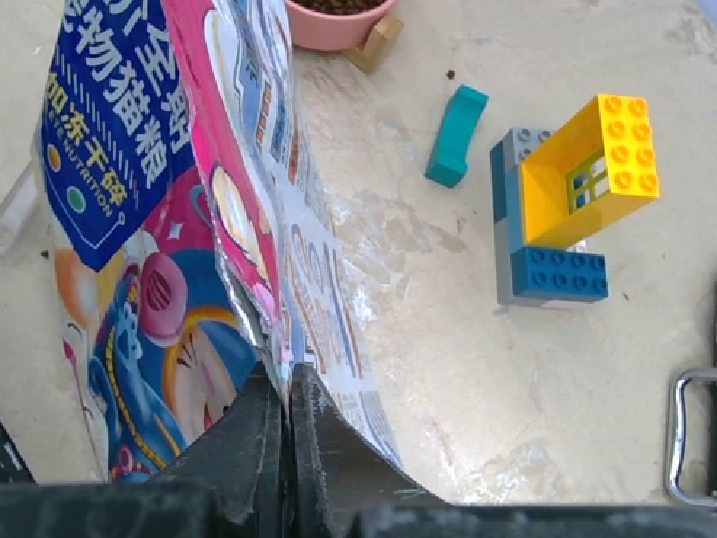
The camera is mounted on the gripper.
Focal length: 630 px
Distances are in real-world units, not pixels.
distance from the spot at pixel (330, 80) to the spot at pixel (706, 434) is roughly 39.7 centimetres
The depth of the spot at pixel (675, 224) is 55.7 centimetres.
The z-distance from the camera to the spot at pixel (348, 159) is 48.7 centimetres.
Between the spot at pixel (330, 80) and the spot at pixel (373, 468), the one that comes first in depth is the spot at pixel (373, 468).
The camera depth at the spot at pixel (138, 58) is 20.3 centimetres.
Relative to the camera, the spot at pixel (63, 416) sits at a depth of 37.3 centimetres.
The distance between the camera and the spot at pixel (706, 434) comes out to 50.1 centimetres.
